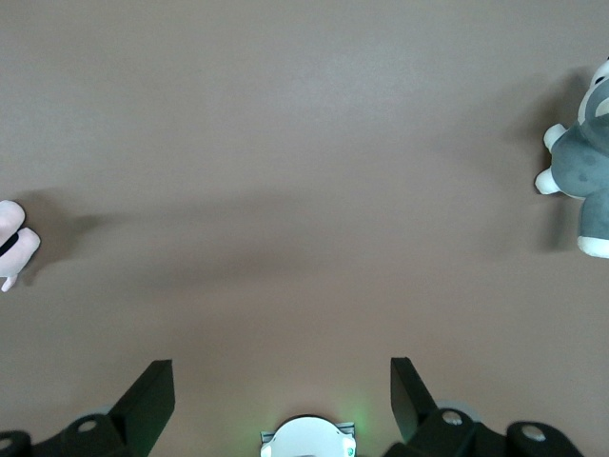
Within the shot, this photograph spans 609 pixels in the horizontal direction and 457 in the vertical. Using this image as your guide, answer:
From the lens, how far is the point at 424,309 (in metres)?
0.67

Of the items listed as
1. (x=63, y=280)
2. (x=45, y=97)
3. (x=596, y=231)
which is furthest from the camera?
(x=63, y=280)

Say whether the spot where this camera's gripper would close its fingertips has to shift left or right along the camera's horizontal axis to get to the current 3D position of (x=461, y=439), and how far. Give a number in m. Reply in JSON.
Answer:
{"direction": "right", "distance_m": 0.051}

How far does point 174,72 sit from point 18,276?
0.44 metres

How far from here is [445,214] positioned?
624 mm

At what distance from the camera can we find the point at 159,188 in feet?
1.97

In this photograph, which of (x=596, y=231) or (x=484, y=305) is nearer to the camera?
(x=596, y=231)

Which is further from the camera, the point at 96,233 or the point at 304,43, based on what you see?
the point at 96,233

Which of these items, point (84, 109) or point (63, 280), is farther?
point (63, 280)

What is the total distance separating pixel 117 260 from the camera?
63.1cm

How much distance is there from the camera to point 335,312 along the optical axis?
0.67m

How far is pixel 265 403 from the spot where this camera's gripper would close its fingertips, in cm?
62.0

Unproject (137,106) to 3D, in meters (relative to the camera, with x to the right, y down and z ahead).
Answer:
(-0.262, -0.192, 0.567)

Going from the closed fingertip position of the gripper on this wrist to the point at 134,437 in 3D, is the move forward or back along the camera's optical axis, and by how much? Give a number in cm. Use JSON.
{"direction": "back", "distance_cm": 4.8}

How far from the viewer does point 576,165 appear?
52.8 cm

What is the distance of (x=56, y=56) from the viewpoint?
0.55m

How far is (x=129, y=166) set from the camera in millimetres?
590

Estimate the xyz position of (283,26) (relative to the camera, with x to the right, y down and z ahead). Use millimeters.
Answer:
(-35, -302, 542)

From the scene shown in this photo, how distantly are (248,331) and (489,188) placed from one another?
48.8 centimetres

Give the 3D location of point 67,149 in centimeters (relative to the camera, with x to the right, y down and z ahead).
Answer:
(-38.1, -12.7, 58.0)

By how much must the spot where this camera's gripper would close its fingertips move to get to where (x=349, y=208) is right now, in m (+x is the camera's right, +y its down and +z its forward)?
(0.082, -0.096, 0.453)

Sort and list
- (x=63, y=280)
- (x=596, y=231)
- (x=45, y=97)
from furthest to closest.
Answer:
(x=63, y=280)
(x=45, y=97)
(x=596, y=231)

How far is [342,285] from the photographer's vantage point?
652 millimetres

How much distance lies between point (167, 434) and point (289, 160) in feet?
1.95

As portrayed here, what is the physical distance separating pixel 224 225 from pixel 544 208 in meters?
0.55

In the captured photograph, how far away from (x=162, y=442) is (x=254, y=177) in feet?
1.86

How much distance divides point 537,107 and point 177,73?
0.56m
